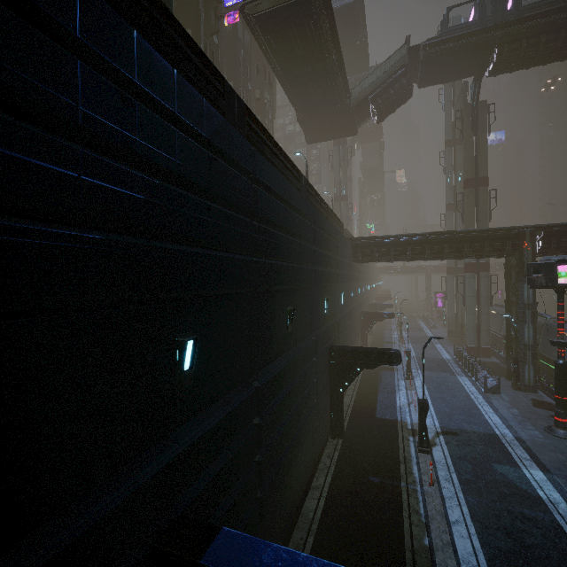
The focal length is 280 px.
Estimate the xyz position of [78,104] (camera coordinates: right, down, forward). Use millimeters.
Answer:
(-2207, -1921, 3051)

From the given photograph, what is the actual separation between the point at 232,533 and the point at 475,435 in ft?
54.3

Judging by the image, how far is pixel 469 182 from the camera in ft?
99.5

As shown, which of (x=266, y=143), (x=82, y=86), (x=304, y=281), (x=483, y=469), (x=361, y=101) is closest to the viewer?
(x=82, y=86)

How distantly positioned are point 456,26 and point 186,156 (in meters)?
34.2

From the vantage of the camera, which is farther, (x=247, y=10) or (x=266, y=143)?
(x=247, y=10)

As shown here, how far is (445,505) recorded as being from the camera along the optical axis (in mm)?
10672

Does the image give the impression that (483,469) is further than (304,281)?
Yes

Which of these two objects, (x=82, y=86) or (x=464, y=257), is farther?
(x=464, y=257)

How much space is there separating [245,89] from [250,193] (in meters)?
27.3

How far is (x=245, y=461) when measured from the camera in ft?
21.1

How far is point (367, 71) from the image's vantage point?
43.5 m

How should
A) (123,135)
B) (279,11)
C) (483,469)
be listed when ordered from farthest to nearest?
1. (279,11)
2. (483,469)
3. (123,135)

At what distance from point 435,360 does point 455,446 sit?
16937 millimetres

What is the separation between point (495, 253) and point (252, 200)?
22.3m

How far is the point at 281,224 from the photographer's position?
878 cm

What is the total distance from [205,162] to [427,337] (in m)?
43.4

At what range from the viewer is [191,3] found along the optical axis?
20891 millimetres

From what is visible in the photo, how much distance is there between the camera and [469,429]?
1598 centimetres

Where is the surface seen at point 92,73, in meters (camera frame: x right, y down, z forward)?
(-2.16, -2.38, 3.20)

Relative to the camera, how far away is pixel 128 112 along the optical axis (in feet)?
12.0

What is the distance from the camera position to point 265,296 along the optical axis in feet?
26.6

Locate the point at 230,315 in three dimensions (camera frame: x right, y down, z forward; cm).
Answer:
(-118, 72, 632)
